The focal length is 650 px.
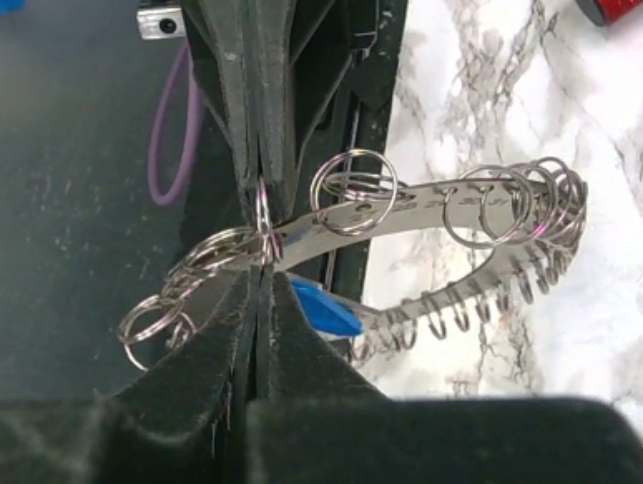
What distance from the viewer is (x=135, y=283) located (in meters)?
0.503

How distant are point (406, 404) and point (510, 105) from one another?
405 mm

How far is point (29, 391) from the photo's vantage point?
0.521m

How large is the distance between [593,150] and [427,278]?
12.3cm

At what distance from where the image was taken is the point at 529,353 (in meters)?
0.372

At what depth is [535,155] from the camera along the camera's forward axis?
1.306ft

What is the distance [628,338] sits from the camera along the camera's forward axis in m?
0.352

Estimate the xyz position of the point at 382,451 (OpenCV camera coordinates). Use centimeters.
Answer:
(0.3, 1.0, 3.3)

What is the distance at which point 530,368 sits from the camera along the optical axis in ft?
1.211

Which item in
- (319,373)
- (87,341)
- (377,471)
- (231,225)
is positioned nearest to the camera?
(377,471)

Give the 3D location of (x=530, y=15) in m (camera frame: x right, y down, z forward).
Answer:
(0.136, -0.148, 0.422)

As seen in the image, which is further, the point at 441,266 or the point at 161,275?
the point at 161,275

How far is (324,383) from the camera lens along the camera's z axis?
8.6 cm

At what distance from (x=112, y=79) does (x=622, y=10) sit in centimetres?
41.8

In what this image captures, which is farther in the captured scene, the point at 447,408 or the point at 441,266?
the point at 441,266

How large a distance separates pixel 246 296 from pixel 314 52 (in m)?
0.099

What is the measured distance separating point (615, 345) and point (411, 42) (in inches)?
9.36

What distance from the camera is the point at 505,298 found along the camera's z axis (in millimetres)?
384

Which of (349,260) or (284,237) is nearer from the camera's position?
(284,237)

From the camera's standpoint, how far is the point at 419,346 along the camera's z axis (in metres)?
0.399

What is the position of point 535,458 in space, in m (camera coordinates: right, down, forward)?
(0.011, 0.011, 0.033)

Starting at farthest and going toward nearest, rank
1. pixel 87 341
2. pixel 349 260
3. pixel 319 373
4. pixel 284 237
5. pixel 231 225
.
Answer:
pixel 87 341, pixel 231 225, pixel 349 260, pixel 284 237, pixel 319 373

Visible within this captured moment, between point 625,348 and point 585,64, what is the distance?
0.559ft
